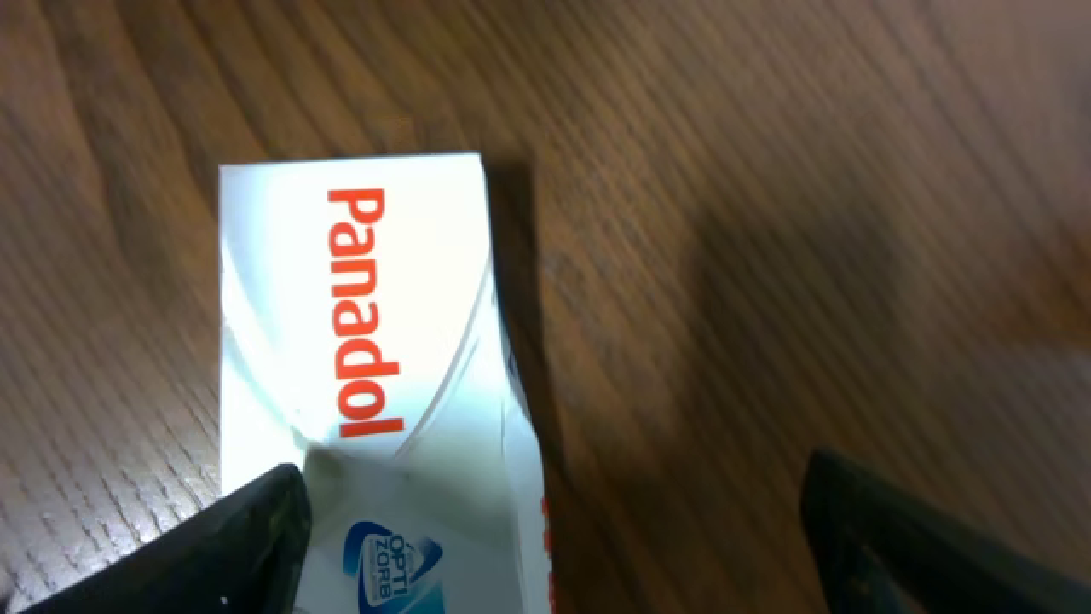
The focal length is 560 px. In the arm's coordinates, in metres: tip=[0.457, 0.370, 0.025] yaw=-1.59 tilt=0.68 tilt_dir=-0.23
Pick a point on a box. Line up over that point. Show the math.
Box: pixel (372, 393)
Spot straight below the gripper: (532, 502)
Offset right in the picture ≈ -0.030 m
Offset up in the picture ≈ 0.019 m
Picture right, in the arm's axes = (cos(yaw), sin(yaw)) = (cos(-1.59), sin(-1.59)) = (-0.019, -1.000)
Picture up, in the arm's axes = (-sin(yaw), cos(yaw)) = (1.000, -0.019)
Move = offset right × picture right + offset up × picture up = -0.030 × (-0.019, -1.000) + 0.019 × (1.000, -0.019) = (0.020, 0.030) m
Target = tip + move = (0.457, 0.370) + (0.020, 0.030) = (0.477, 0.400) m
Length of the move = √(0.020² + 0.030²) = 0.036 m
Lined up before the move (within 0.02 m)? 0.036 ≥ 0.02, so no
